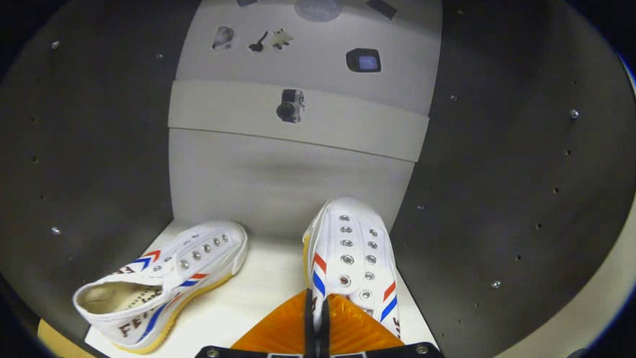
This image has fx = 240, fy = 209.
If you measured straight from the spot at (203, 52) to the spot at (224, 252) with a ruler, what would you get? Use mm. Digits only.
278

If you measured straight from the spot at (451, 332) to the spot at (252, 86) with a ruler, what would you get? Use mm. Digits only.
371

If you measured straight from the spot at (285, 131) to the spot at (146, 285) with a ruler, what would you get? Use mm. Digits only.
239

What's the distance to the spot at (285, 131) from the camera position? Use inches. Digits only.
10.9

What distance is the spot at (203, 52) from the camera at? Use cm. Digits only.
23.4

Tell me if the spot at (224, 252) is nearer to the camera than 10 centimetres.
Nope

